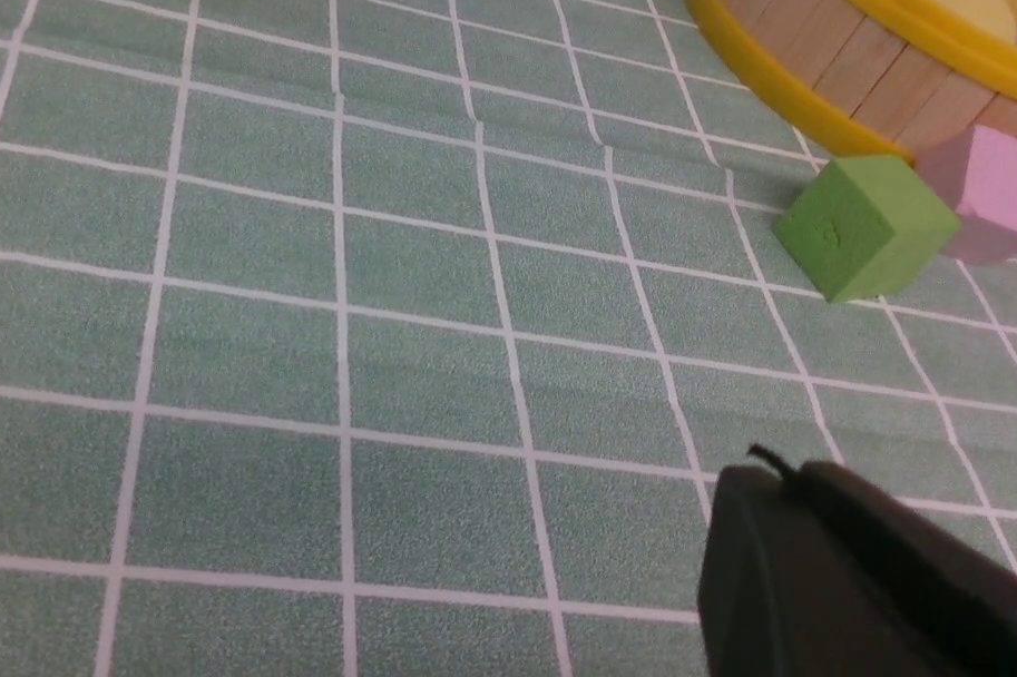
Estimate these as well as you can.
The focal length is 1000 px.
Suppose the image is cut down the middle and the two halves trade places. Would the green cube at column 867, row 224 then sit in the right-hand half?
no
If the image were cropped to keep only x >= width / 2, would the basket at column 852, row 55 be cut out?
no
